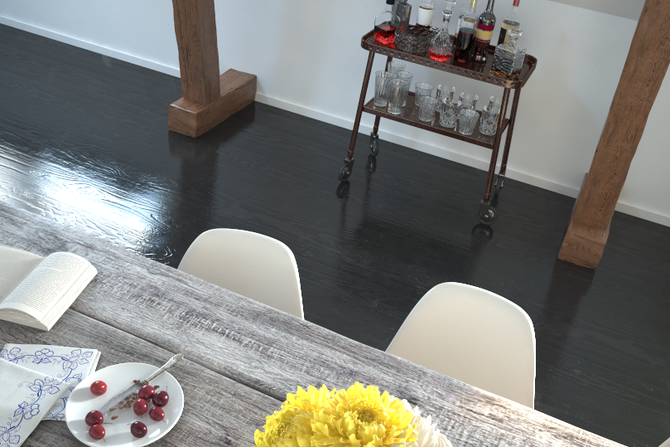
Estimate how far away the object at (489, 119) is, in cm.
339.4
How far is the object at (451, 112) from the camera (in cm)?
341.3
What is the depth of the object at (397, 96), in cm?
345.3
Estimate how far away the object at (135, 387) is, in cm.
136.5
